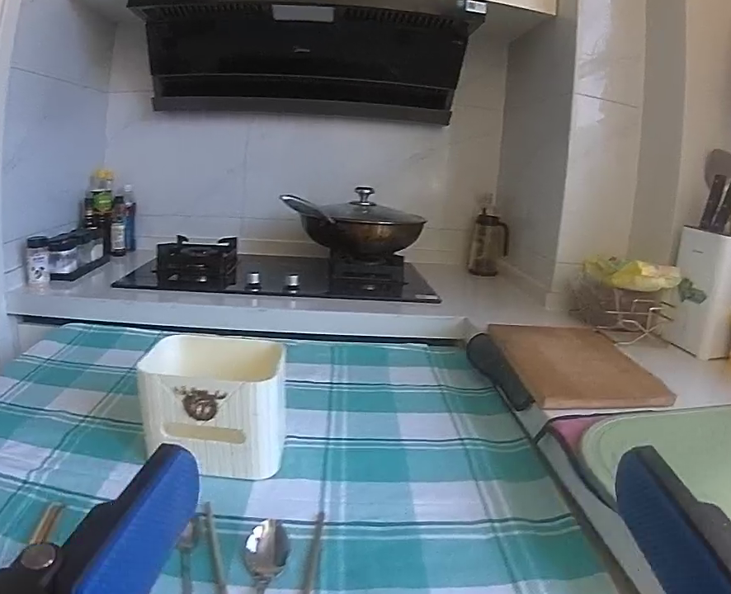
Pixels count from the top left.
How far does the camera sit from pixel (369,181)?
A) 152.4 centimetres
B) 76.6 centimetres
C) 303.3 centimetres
A

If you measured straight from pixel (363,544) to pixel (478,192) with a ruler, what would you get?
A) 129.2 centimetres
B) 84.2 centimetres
A

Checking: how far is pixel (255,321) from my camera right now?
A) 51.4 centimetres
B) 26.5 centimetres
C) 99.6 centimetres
C

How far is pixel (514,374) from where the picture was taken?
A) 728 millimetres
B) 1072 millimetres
A

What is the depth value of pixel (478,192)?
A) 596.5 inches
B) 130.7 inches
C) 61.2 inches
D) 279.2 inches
C

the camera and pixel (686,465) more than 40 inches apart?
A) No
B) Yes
A

